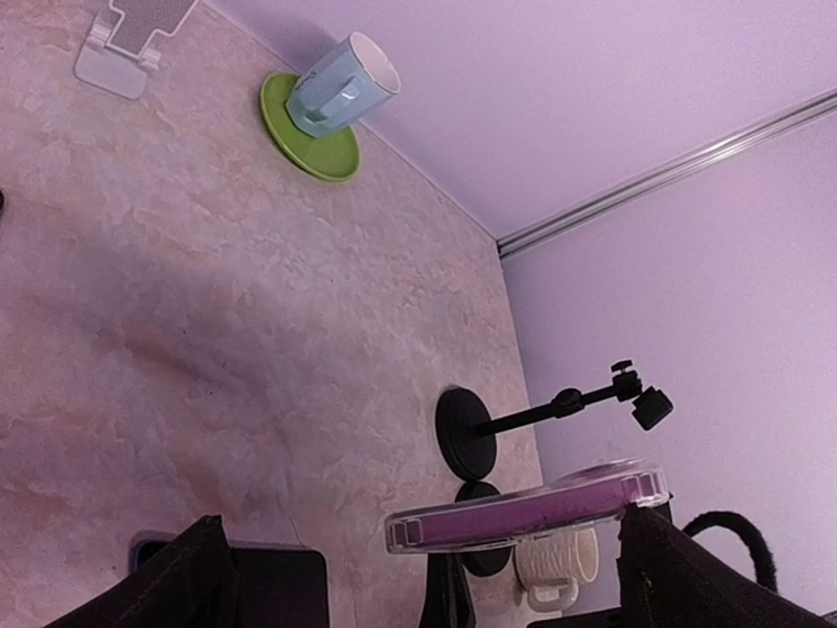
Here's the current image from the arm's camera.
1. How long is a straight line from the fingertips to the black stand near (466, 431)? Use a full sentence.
Measured from the fingertips, the black stand near (466, 431) is 42.9 cm away.
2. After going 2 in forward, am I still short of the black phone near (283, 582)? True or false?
true
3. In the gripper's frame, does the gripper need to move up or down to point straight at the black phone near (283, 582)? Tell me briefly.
Go down.
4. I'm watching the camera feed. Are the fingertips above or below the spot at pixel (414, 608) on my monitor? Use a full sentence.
The fingertips appear above the spot at pixel (414, 608) in the frame.
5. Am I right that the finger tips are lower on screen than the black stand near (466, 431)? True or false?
True.
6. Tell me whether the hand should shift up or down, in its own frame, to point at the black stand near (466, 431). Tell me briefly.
Shift down.
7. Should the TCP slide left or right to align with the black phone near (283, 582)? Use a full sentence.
The side of the gripper that the black phone near (283, 582) is on is the left.
